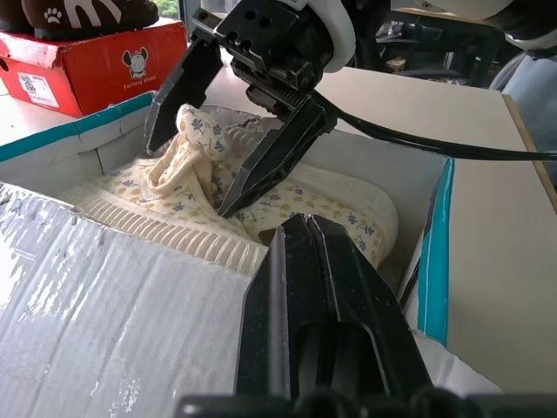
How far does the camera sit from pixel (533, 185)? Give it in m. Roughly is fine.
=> 0.35 m
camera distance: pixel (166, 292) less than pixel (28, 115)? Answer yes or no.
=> yes
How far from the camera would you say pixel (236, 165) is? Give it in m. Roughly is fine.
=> 0.19 m
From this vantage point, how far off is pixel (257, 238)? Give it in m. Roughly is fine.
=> 0.17 m
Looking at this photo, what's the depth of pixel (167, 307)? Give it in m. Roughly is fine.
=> 0.10 m
